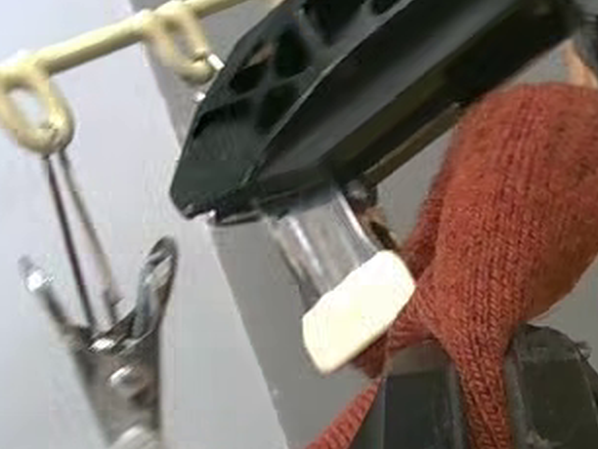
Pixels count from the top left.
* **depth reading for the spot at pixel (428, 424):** 3.0 inches.
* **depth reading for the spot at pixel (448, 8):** 4.3 inches.
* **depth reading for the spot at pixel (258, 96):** 4.9 inches.
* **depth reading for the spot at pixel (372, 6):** 4.5 inches.
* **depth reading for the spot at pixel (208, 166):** 5.1 inches.
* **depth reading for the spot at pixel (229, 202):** 5.0 inches.
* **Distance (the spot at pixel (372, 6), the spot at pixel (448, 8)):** 0.4 inches.
